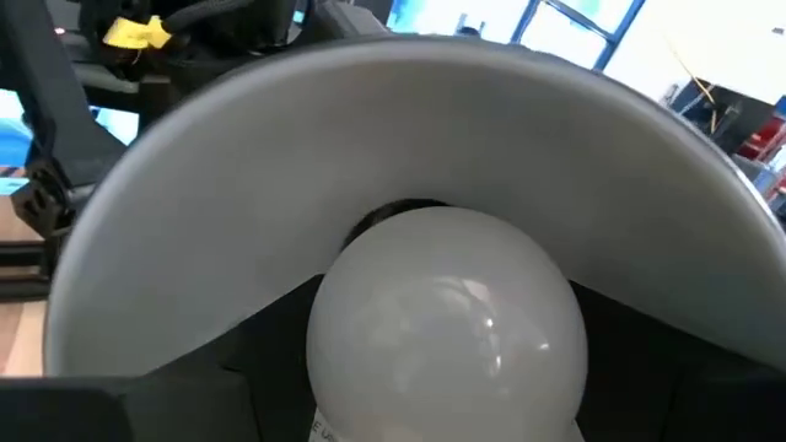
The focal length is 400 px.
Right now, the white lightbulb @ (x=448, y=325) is 4.1cm from the gripper tips.
